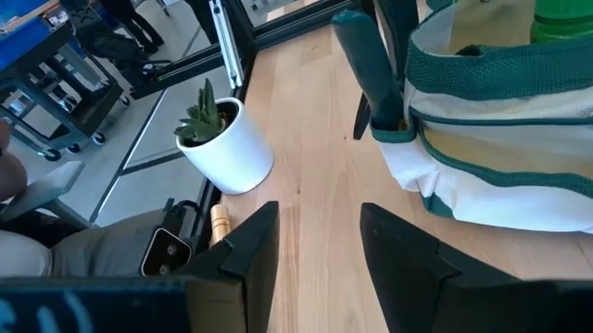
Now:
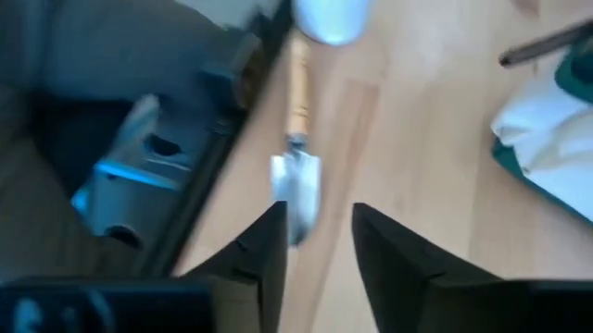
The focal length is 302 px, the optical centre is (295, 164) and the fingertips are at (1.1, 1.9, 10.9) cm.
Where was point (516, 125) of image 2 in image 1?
[417, 175]
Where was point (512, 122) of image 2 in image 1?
[411, 175]
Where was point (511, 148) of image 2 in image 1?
[433, 195]
